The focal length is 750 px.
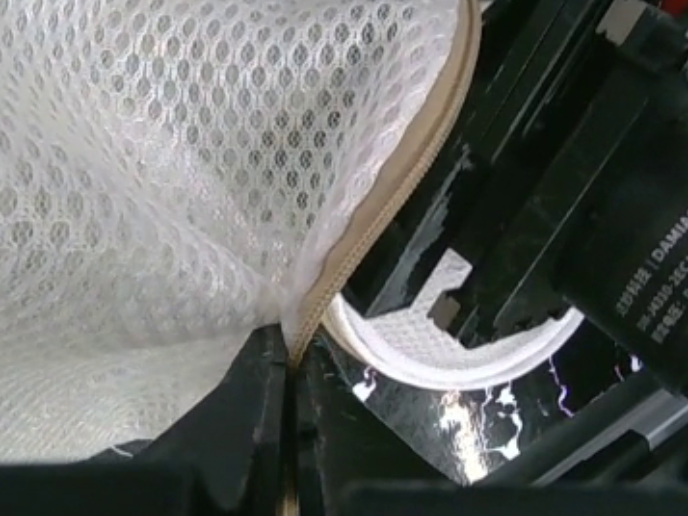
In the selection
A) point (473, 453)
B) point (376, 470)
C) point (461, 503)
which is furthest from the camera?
point (473, 453)

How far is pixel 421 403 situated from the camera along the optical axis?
33.1 centimetres

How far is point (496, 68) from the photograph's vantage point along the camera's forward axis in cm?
16.6

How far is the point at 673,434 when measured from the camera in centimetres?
42.0

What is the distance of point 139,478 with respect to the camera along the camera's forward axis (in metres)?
0.036

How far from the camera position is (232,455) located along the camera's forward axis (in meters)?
0.084

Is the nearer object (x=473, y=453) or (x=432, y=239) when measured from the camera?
(x=432, y=239)

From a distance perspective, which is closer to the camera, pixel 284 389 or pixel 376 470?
pixel 376 470

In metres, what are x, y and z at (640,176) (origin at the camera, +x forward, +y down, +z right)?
(0.166, -0.018, 0.064)

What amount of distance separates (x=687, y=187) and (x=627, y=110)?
0.021 meters

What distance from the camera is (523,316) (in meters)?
0.192

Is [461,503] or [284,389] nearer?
[461,503]

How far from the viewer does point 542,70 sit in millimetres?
153

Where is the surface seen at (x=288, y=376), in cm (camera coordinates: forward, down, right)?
(11.5, 1.8, -0.9)

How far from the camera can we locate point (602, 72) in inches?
6.35

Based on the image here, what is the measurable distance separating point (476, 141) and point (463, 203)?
0.059 feet

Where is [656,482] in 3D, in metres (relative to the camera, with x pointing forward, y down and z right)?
(0.415, 0.122, 0.169)

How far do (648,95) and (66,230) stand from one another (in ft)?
0.408

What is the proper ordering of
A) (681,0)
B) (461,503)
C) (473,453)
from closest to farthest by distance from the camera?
1. (461,503)
2. (681,0)
3. (473,453)

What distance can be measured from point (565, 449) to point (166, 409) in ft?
0.912

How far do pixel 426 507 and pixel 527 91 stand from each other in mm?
134

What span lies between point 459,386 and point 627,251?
0.520 ft

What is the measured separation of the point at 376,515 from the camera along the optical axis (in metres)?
0.035
